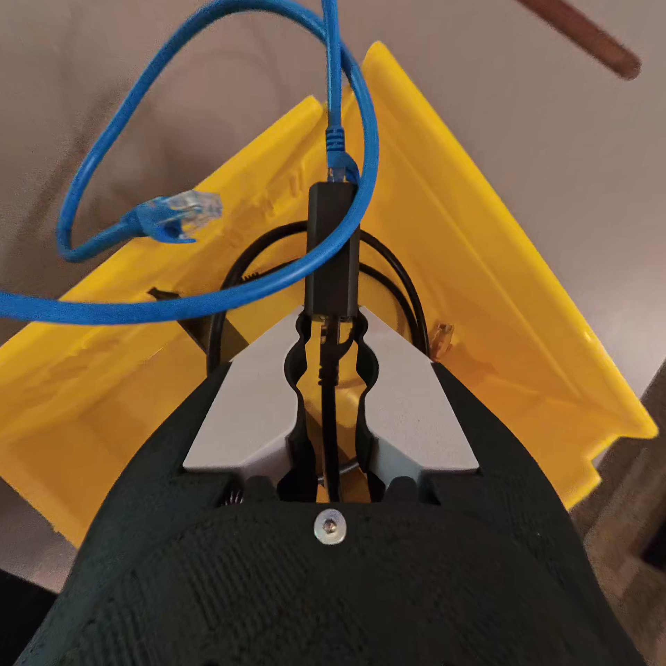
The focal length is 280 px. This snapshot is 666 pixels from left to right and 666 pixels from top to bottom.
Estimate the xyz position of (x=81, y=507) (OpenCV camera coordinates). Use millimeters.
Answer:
(-158, 109, 175)

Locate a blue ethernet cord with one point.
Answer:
(336, 147)

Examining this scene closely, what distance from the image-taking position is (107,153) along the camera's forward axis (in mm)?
202

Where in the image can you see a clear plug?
[443,339]

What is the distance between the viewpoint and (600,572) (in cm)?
99.7

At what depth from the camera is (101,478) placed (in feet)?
0.642

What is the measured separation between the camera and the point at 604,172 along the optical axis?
0.224m

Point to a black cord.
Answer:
(329, 382)

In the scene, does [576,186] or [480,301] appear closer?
[480,301]

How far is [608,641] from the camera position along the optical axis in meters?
0.041

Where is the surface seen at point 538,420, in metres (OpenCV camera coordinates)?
(0.124, 0.053, 0.169)

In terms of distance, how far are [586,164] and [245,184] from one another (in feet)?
0.885

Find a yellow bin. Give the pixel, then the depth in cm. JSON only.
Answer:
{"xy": [486, 288], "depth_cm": 15.5}

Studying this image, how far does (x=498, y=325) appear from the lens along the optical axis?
16.8 cm

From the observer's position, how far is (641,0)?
21.6 centimetres

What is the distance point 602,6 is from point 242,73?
0.280m

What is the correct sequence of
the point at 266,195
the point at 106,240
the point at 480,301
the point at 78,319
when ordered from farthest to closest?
the point at 480,301 > the point at 266,195 > the point at 106,240 > the point at 78,319

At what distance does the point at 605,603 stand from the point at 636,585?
1671mm

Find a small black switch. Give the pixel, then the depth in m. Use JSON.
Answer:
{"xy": [333, 284], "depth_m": 0.111}

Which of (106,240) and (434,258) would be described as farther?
(434,258)

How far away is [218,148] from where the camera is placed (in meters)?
0.207

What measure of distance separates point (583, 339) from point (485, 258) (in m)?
0.056
